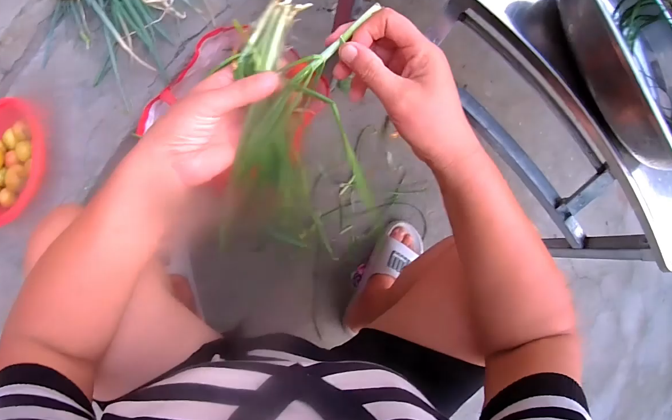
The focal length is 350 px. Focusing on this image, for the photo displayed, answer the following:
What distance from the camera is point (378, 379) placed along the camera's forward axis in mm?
255

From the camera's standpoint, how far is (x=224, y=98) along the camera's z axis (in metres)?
0.26

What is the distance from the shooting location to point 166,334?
1.201 ft

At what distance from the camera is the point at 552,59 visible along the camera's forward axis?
0.36 m

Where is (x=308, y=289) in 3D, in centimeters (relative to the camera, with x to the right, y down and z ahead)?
(-6.4, 19.3, 83.5)

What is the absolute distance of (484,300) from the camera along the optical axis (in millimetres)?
318

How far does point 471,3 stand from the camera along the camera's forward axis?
337mm

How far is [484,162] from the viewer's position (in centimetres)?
27.1

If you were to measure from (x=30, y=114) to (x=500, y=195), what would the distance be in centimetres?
74.9

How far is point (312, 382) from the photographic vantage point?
251 millimetres

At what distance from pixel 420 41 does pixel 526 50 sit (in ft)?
0.64

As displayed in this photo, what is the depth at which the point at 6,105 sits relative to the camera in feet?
1.48

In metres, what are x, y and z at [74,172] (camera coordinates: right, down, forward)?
(-0.500, -0.078, 0.541)

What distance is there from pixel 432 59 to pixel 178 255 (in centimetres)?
63.0

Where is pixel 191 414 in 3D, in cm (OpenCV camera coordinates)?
(-9.3, 14.5, 20.1)
